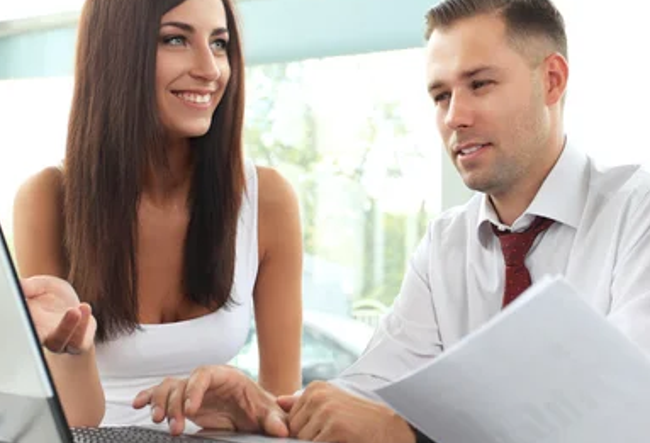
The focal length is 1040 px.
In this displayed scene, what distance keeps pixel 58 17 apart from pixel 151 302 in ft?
11.5

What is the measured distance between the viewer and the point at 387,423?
4.41 feet

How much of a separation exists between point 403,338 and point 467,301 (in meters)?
0.14

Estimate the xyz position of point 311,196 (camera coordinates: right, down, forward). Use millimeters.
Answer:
(-63, -120, 4923)

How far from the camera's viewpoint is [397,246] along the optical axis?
4.68m

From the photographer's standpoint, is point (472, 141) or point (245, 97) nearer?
point (472, 141)

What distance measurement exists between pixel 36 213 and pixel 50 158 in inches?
131

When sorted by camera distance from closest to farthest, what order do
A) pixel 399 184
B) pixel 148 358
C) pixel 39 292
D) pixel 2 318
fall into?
pixel 2 318 < pixel 39 292 < pixel 148 358 < pixel 399 184

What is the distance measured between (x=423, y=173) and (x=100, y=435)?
342 centimetres

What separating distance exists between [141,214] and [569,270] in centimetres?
109

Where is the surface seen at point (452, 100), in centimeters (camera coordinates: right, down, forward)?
(25, -24, 205)

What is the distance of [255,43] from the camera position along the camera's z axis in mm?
5076

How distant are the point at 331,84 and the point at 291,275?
8.12 ft

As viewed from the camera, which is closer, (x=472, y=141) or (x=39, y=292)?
(x=39, y=292)

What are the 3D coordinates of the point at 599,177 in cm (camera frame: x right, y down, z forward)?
(50, -8, 188)

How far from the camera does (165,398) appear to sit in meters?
1.44

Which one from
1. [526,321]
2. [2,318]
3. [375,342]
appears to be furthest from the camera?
[375,342]

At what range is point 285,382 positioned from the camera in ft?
8.20

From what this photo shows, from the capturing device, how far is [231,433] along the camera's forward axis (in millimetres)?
1397

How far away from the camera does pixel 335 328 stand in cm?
483

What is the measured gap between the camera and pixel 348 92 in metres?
4.83

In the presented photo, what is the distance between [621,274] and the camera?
5.45 ft

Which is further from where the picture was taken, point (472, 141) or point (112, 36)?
point (112, 36)
